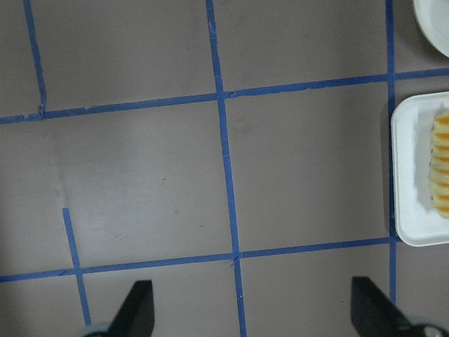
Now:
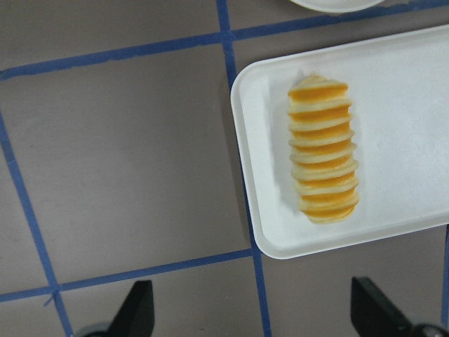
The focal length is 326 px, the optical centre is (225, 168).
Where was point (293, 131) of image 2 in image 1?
[438, 146]
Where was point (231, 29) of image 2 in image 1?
[395, 72]
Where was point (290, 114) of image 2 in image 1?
[436, 134]
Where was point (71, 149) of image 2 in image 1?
[269, 150]
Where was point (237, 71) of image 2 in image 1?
[397, 102]
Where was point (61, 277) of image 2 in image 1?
[242, 246]
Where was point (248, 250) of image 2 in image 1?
[387, 238]
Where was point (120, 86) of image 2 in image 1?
[311, 107]
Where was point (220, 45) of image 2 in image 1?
[386, 82]
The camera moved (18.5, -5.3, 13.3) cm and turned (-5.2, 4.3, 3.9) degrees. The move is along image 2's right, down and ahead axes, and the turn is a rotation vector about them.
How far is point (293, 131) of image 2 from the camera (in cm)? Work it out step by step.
Same point in image 1: (438, 146)
Lens distortion: small
With the camera's turn undone = (438, 146) rotated by (5.2, -4.3, -3.9) degrees = (404, 104)
Shift in x = 404 - 293 = 111 px
Pixels from centre = 404 - 225 = 179 px
Depth = (focal length × move right - pixels from centre × move ahead) / shift = (326 × 18.5 - 179 × 13.3) / 111 = (6031 - 2380.7) / 111 = 3650.3 / 111 = 32.9 cm
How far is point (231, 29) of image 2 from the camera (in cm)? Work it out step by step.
Same point in image 1: (395, 72)
Lens distortion: small
With the camera's turn undone = (395, 72) rotated by (5.2, -4.3, -3.9) degrees = (362, 32)
Shift in x = 362 - 231 = 131 px
Pixels from centre = 362 - 225 = 137 px
Depth = (focal length × move right - pixels from centre × move ahead) / shift = (326 × 18.5 - 137 × 13.3) / 131 = (6031 - 1822.1) / 131 = 4208.9 / 131 = 32.1 cm
